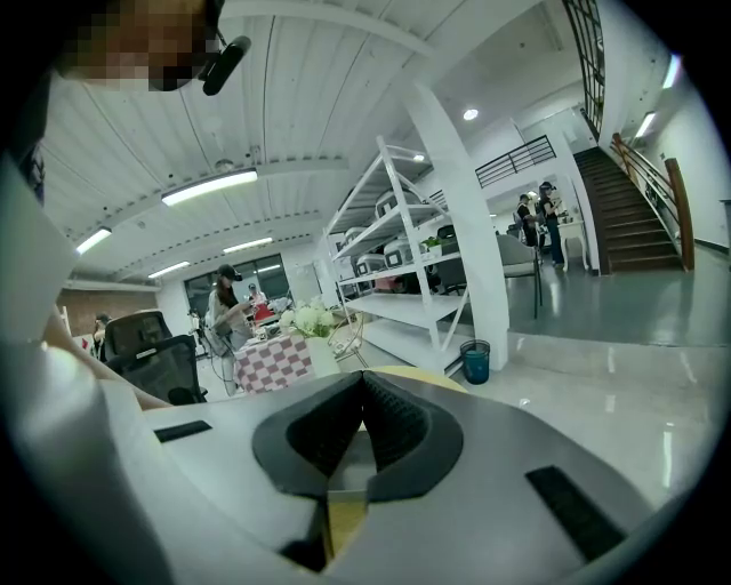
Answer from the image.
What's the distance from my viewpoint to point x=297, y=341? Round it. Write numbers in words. Four feet
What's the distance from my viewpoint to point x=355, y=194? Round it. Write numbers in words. Five feet
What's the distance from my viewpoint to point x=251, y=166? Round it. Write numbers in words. Six feet
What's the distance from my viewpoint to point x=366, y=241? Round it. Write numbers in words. Six feet
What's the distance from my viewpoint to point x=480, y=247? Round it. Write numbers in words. Four feet
